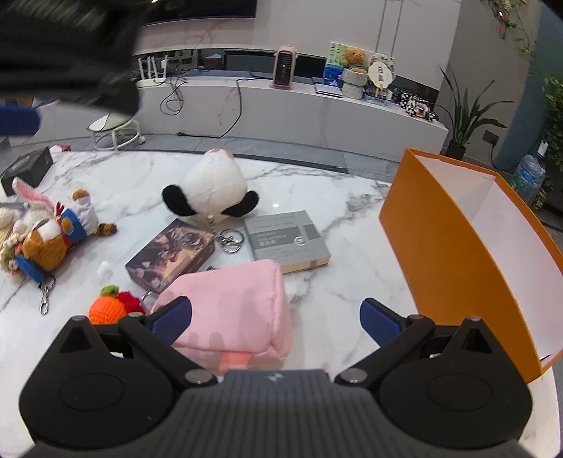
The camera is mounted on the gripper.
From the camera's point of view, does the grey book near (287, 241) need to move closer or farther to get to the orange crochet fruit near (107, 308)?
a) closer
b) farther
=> a) closer
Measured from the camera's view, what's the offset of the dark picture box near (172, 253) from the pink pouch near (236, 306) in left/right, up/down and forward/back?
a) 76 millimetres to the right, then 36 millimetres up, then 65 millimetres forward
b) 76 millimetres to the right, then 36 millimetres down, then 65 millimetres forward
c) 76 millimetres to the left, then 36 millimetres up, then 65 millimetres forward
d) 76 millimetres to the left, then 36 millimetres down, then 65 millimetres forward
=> c) 76 millimetres to the left, then 36 millimetres up, then 65 millimetres forward
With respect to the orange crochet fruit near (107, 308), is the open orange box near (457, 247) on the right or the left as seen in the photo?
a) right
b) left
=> a) right
